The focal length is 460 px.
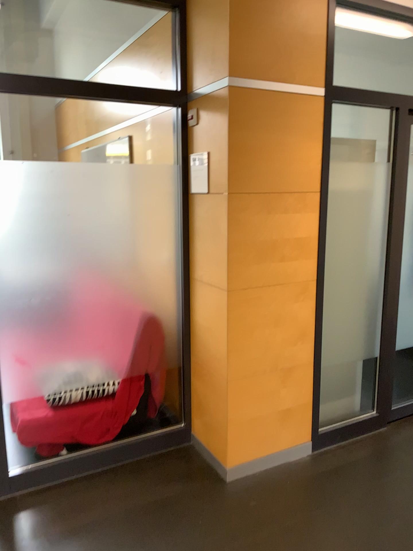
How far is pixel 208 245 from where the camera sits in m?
2.48

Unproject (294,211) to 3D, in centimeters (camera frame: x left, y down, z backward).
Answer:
(-49, -32, -249)

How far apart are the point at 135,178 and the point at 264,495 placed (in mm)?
1840

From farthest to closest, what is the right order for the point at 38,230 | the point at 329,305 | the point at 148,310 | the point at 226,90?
1. the point at 329,305
2. the point at 148,310
3. the point at 38,230
4. the point at 226,90

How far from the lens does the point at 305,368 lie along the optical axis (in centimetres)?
272

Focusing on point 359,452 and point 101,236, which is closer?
point 101,236

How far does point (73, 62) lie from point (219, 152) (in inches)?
94.6

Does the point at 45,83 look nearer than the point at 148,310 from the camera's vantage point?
Yes

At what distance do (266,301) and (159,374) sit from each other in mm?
882

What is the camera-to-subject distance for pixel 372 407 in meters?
3.10

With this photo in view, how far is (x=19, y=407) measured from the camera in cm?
251

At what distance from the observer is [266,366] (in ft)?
8.40

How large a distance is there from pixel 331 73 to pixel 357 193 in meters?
0.72

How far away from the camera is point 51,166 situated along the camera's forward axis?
2334mm

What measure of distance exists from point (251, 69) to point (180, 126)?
21.5 inches

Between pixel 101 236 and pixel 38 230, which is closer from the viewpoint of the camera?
pixel 38 230

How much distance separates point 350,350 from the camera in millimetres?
3025

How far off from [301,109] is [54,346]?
182 centimetres

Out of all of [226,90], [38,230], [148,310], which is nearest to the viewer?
[226,90]

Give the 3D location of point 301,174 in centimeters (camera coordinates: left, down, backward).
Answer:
(-52, -52, -248)

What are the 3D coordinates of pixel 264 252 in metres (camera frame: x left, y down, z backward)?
(-0.31, -0.09, -2.43)

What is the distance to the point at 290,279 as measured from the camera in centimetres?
255

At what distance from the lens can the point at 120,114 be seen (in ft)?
12.2
